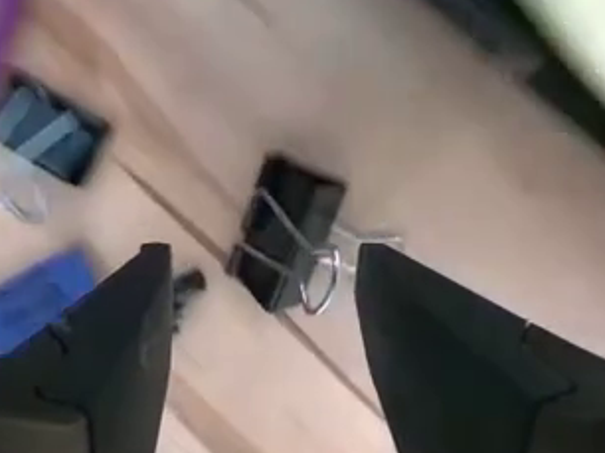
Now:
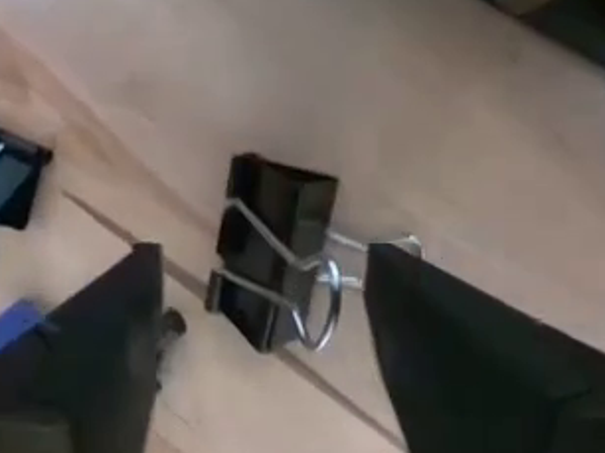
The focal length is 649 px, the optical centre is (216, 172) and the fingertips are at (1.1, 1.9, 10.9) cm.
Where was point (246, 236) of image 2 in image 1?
[266, 218]
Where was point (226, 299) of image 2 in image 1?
[243, 268]
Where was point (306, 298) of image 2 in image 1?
[308, 274]
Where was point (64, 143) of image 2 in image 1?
[123, 120]
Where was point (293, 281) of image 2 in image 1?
[301, 259]
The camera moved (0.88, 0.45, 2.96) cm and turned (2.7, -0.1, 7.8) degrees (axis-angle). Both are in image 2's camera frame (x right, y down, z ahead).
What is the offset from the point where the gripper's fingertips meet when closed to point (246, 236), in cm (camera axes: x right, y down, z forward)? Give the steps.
Same point in image 1: (266, 218)
Lens distortion: small
Corrected for the turn = (266, 218) rotated by (-2.7, 0.1, -7.8) degrees = (275, 241)
Shift in x = 275 - 246 = 29 px
Pixels from centre = 275 - 216 = 59 px
Depth = (focal length * move right - pixels from centre * move ahead) / shift = (649 * 0.88 - 59 * 2.96) / 29 = (571.12 - 174.64) / 29 = 396.48 / 29 = 13.7 cm
Right of the camera = (x - centre x) * depth / focal length = (246 - 216) * 13.7 / 649 = 0.6 cm
Down from the camera = (y - centre y) * depth / focal length = (236 - 172) * 13.7 / 649 = 1.4 cm
From the fingertips = (right, down, depth) - fingertips = (0.6, 1.4, 13.7) - (1.1, 1.9, 10.9) = (-0.5, -0.5, 2.8) cm
Between the fingers? no
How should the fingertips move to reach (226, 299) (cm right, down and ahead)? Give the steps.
Same point in image 1: (243, 268)
Lens distortion: small
Corrected for the turn = (243, 268) rotated by (-2.7, 0.1, -7.8) degrees = (259, 295)
Shift in x = 259 - 226 = 33 px
Pixels from centre = 259 - 216 = 43 px
Depth = (focal length * move right - pixels from centre * move ahead) / shift = (649 * 0.88 - 43 * 2.96) / 33 = (571.12 - 127.28) / 33 = 443.84 / 33 = 13.4 cm
Right of the camera = (x - centre x) * depth / focal length = (226 - 216) * 13.4 / 649 = 0.2 cm
Down from the camera = (y - centre y) * depth / focal length = (299 - 172) * 13.4 / 649 = 2.6 cm
From the fingertips = (right, down, depth) - fingertips = (0.2, 2.6, 13.4) - (1.1, 1.9, 10.9) = (-0.9, 0.7, 2.5) cm
Between the fingers? no
